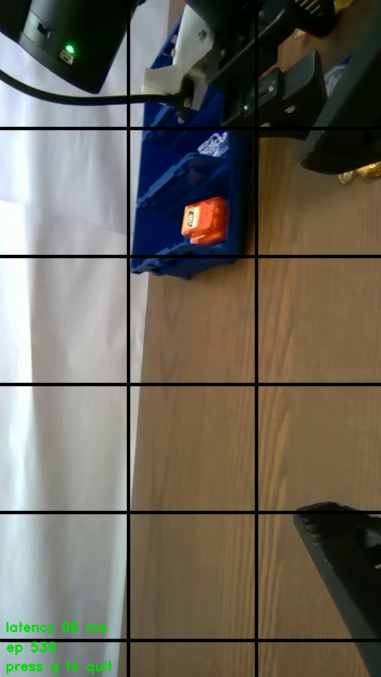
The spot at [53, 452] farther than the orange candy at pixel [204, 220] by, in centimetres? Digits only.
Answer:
15.1
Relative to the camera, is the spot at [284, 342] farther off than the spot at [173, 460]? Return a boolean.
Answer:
False
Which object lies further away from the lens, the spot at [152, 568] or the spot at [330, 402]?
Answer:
spot at [152, 568]
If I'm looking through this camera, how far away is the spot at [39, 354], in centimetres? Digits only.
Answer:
53.0
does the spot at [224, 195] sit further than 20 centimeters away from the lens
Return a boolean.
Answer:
True
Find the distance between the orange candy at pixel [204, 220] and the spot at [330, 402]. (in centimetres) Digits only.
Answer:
24.1
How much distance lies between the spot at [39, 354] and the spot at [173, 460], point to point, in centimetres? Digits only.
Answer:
26.0
